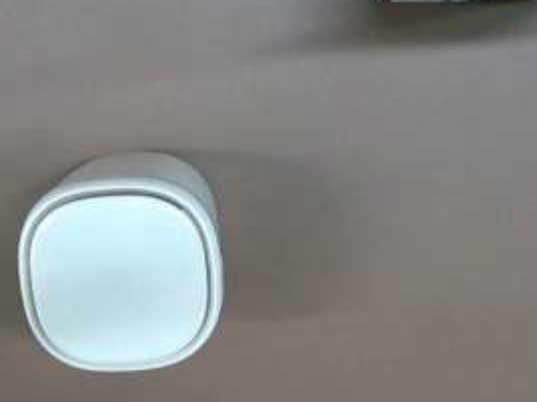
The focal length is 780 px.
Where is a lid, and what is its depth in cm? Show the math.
Location: (121, 273)
Endpoints: (23, 280), (215, 280)
Size in pixels = 215 - 23 = 192 px
Physical size ≈ 12.7 cm
Distance from the camera = focal length · physical size / size in pixels = 780 · 12.7 / 192 = 51.6 cm
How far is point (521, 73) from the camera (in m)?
0.596
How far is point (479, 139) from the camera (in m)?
0.608
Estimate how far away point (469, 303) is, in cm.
64.1
